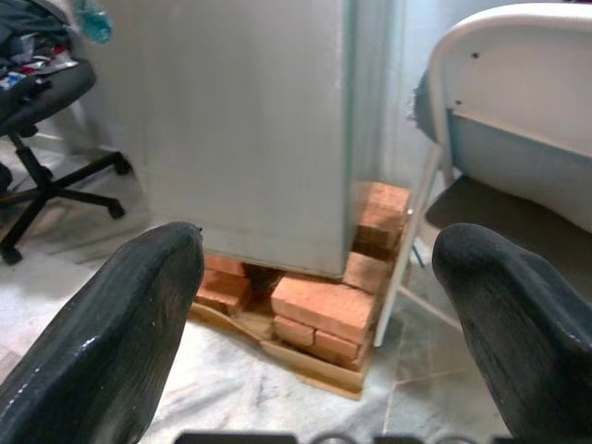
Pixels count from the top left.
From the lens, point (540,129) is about 17 inches away.
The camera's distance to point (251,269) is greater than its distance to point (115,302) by 36 inches.
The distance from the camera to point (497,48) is 15 inches.
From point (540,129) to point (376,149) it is 19 inches.
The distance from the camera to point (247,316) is 37 inches.
